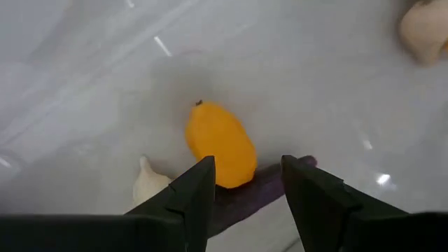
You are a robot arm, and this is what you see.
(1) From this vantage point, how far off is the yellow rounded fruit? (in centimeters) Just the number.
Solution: 17.1
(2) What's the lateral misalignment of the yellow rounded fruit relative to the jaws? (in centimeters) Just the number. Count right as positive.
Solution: -1.7
